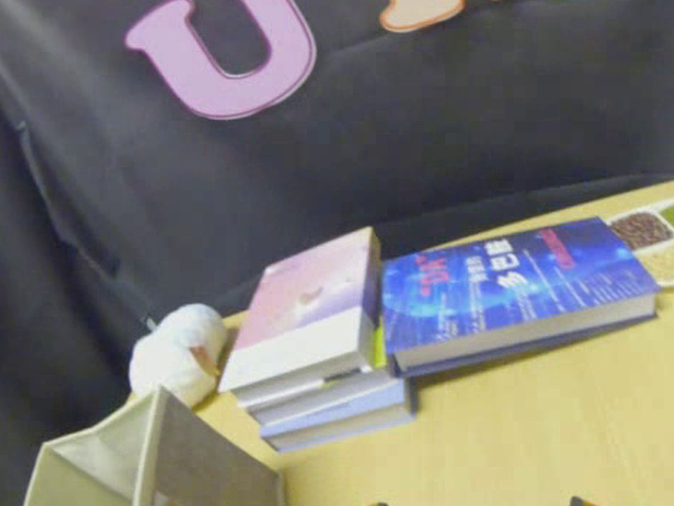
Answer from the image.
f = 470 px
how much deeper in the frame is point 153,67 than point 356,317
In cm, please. about 30.6 cm
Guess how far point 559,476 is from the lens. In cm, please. about 29.3 cm
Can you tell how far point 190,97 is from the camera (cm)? about 78.1 cm
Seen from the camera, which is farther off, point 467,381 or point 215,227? point 215,227
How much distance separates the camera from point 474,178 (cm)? about 77.4 cm
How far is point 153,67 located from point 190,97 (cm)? about 11.2 cm
